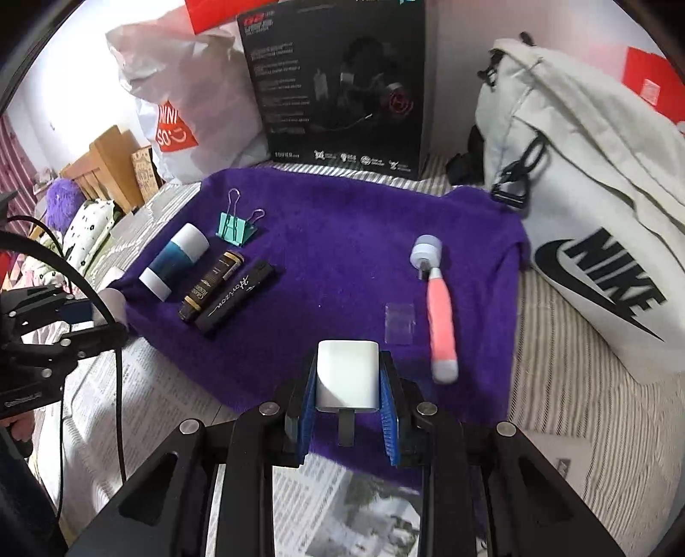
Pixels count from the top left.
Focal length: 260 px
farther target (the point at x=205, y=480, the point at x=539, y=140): the point at x=539, y=140
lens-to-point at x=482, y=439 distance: 2.6 inches
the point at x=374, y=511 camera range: 4.6 inches
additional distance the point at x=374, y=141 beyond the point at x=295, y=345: 3.3 inches
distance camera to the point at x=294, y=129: 11.2 inches
